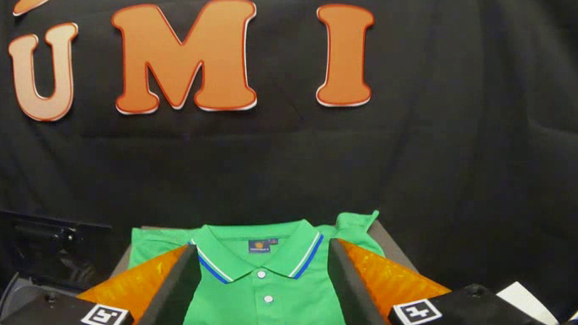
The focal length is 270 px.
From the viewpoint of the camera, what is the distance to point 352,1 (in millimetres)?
600

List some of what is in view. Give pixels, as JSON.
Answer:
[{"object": "white sheet", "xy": [523, 302]}, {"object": "green polo shirt", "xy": [265, 320]}, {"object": "washing machine", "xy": [51, 253]}]

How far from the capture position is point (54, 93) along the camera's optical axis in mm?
538

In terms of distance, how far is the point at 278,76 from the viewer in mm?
646

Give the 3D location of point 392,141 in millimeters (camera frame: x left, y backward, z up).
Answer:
(-312, -775, 64)

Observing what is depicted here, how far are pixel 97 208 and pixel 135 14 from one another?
689 mm

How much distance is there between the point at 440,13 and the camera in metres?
0.649

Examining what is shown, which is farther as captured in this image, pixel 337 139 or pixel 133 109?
pixel 337 139

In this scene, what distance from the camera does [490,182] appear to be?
2.631ft

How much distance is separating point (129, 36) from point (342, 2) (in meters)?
0.578

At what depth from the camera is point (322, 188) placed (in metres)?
0.799

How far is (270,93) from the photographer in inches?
26.03

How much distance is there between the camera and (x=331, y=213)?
0.842 meters

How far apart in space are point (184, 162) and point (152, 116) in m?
0.165

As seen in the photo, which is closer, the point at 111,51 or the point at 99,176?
the point at 111,51

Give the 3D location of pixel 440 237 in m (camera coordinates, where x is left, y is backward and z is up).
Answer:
(-0.645, -0.983, -0.386)

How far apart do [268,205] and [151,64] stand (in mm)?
552
